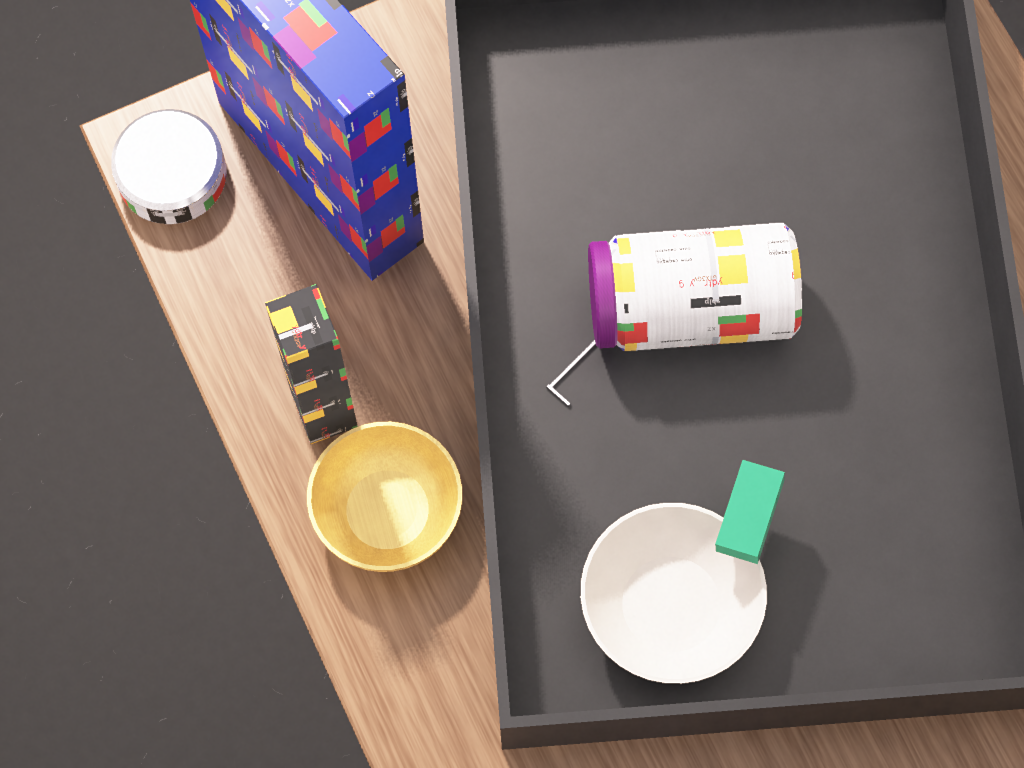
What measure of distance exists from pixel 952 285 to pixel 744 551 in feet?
0.947

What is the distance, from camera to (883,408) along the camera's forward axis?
5.954ft

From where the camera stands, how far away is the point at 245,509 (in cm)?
265.0

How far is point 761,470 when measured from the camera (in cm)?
173.4

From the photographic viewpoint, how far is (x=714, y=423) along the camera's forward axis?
1812mm

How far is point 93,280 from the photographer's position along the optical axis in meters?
2.743

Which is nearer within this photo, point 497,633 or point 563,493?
point 497,633

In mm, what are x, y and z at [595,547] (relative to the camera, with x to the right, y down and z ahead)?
(60, 117, 1741)

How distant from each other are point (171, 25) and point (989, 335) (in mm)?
1324

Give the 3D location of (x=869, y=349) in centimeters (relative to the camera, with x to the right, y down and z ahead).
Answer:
(26.9, -2.6, 183.1)

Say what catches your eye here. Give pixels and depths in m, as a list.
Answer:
- bowl (671, 595): 1.765 m
- jar (695, 287): 1.760 m

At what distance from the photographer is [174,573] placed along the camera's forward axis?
2627mm

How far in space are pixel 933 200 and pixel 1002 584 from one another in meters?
0.306

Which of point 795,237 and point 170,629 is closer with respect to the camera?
point 795,237

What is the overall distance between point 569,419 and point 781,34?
0.362 meters

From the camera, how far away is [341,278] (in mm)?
1858

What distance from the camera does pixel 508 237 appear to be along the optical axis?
73.42 inches
